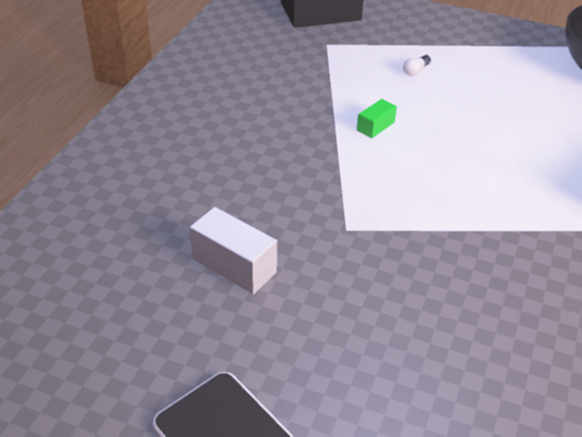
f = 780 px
Input: Camera distance of the bulb at 416,65? Tell me briefly.
Output: Approximately 96.3 centimeters.
Input: What is the distance between the bulb at 416,65 and the spot at 213,182, measured point to point? Tell me briefly.
Output: Close to 31.4 centimeters.
Input: What's the distance to the spot at 213,182 from the camera position? Tell me briefly.
Output: About 82.1 centimeters from the camera.
